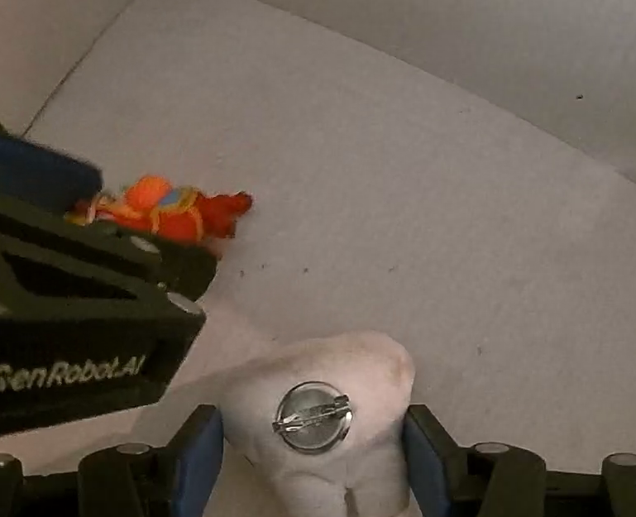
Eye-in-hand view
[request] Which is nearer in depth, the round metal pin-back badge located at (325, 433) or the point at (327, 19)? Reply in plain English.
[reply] The round metal pin-back badge located at (325, 433) is nearer.
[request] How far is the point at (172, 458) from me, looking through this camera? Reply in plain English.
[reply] Close to 9.8 centimetres.
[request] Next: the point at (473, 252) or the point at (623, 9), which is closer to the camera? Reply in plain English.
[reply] the point at (623, 9)
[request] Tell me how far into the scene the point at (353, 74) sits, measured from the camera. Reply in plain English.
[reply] The point at (353, 74) sits about 22.7 centimetres away.
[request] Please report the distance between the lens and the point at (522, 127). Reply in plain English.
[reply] It's about 21.3 centimetres away.
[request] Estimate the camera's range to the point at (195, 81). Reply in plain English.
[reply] Maybe 23.2 centimetres.
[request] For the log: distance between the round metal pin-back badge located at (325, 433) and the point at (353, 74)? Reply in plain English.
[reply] About 15.2 centimetres apart.
